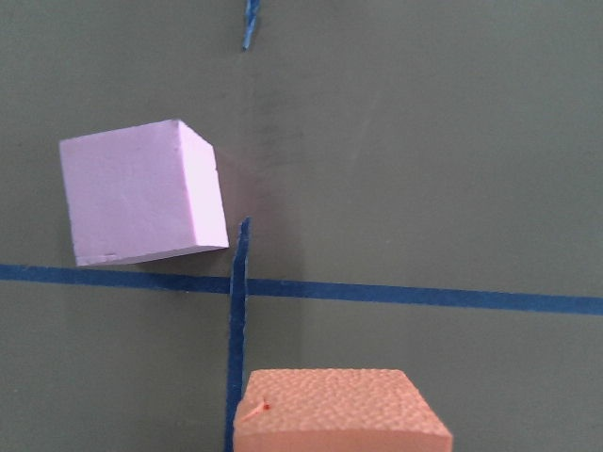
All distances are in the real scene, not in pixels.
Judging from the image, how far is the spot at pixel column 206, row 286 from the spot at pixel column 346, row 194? Approximately 0.098 metres.
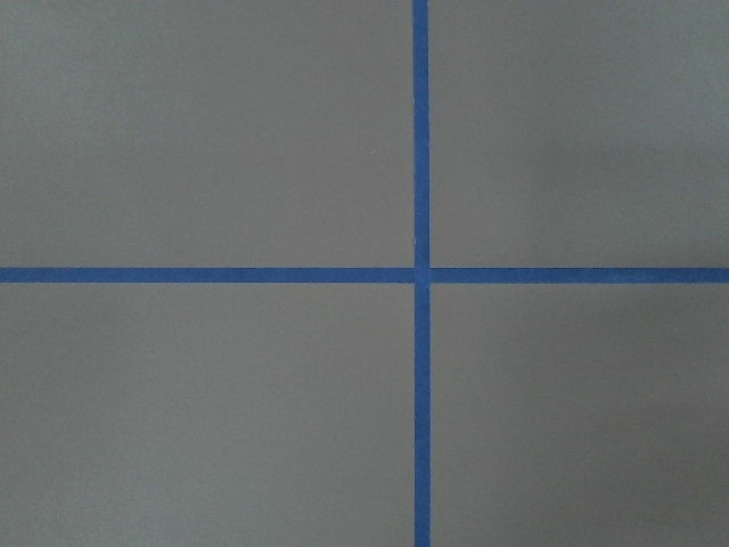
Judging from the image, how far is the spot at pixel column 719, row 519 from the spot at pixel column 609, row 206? Approximately 0.201 metres.
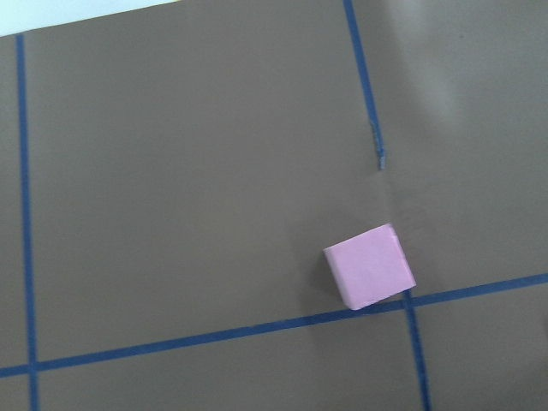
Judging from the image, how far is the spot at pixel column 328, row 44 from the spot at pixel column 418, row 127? Approximately 0.129 metres.
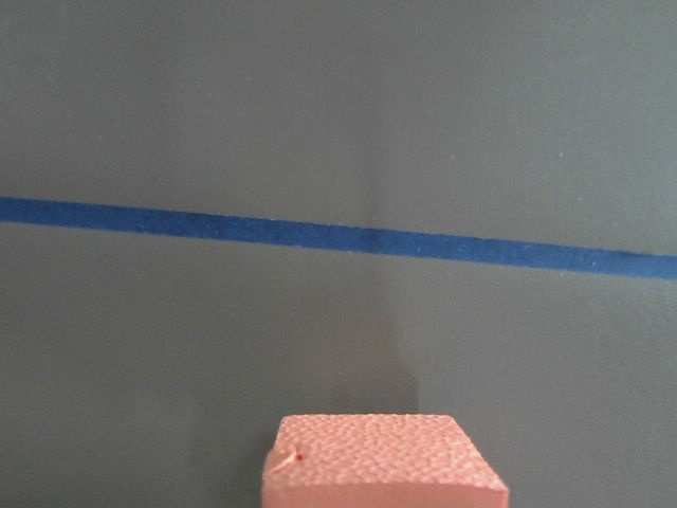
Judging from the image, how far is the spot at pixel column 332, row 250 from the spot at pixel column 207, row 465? Approximately 0.093 metres.
